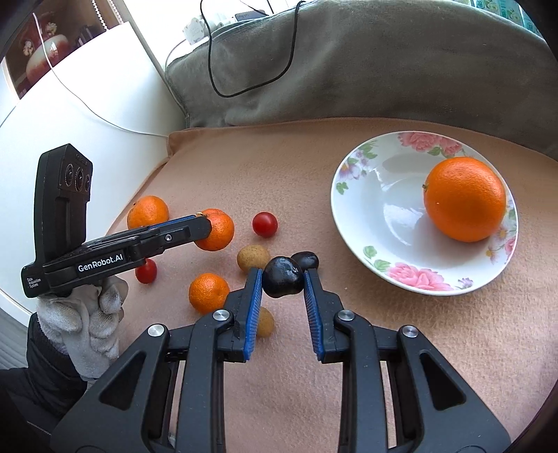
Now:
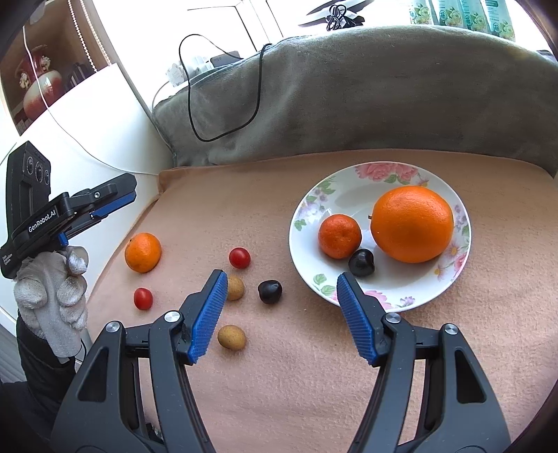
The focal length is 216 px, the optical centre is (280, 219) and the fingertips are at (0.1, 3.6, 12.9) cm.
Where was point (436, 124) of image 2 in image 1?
[478, 104]
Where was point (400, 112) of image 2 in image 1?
[445, 85]
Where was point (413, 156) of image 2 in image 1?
[453, 133]
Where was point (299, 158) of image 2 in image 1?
[331, 121]
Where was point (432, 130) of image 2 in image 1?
[474, 109]
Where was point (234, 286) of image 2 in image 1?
[259, 257]
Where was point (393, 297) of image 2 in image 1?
[450, 278]
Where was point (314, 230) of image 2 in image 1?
[357, 195]
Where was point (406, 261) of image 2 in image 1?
[459, 239]
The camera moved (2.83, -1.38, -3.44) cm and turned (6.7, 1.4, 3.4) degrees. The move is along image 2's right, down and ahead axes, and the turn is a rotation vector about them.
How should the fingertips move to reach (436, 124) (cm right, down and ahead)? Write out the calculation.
Same point in image 1: (478, 104)
Lens distortion: too large to triangulate
Depth ≈ 20.5 cm
Right of the camera ≈ 20.3 cm
Down from the camera ≈ -12.4 cm
Offset = (right, down, depth) - fingertips = (20.3, -12.4, 20.5) - (0.1, 3.6, 12.9) = (20.2, -16.0, 7.6) cm
Is that point where the fingertips would close? no
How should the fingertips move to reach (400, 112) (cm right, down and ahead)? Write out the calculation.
Same point in image 1: (445, 85)
Lens distortion: too large to triangulate
Depth ≈ 21.6 cm
Right of the camera ≈ 15.2 cm
Down from the camera ≈ -13.5 cm
Offset = (right, down, depth) - fingertips = (15.2, -13.5, 21.6) - (0.1, 3.6, 12.9) = (15.1, -17.1, 8.7) cm
Is that point where the fingertips would close? no
